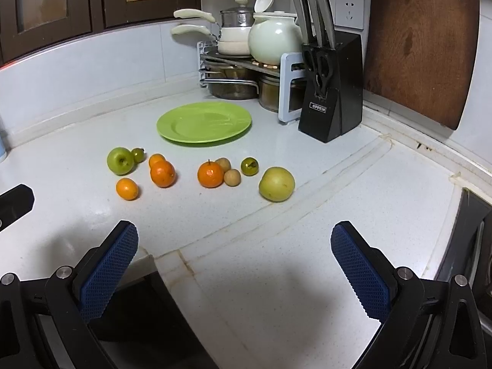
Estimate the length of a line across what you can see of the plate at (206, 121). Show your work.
Real size ≈ 22.1 cm
Edge pixels: (157, 128), (251, 116)
Size in the image = √((251 - 157)² + (128 - 116)²) = 95 px
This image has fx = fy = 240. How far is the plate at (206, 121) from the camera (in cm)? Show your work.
Distance = focal length · real size / size in the image = 240 · 22.1 / 95 = 55.8 cm
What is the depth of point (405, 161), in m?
0.414
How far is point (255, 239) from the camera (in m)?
0.281
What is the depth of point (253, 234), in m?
0.289
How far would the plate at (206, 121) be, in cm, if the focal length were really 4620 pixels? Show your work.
Distance = focal length · real size / size in the image = 4620 · 22.1 / 95 = 1074.8 cm
